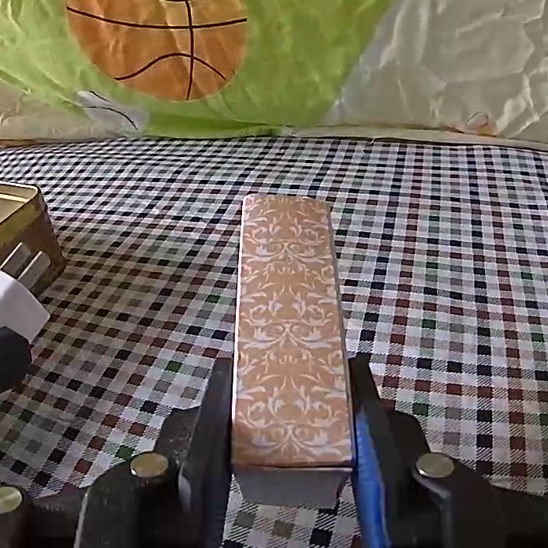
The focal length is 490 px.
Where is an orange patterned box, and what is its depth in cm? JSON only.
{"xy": [291, 407], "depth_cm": 9.5}
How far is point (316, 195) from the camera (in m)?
0.326
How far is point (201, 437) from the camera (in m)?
0.086
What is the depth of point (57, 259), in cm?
27.0
